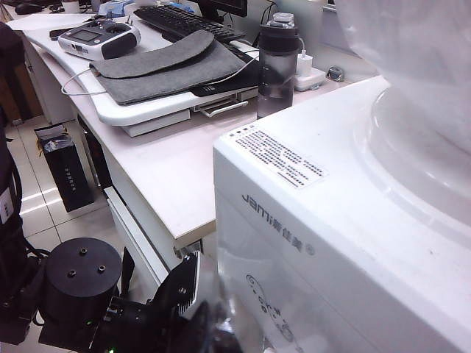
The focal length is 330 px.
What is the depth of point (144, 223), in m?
0.61
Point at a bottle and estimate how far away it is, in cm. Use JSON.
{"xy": [278, 45], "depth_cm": 57.2}
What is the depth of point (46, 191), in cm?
165.3
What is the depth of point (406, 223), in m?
0.18
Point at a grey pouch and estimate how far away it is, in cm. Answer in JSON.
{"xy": [196, 60], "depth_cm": 75.1}
